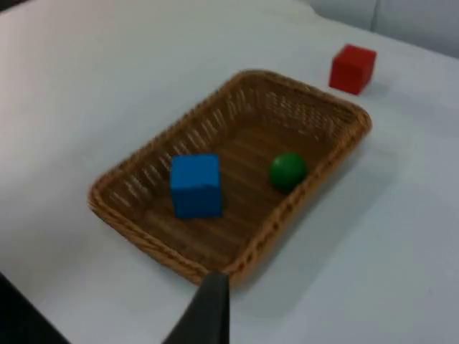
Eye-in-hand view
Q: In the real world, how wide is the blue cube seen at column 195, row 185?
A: 5.1 cm, roughly.
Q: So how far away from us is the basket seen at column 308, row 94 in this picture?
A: It's about 54.4 cm away.
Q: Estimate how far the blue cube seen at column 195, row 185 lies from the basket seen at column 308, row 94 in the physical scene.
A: About 20.3 cm, straight-line.
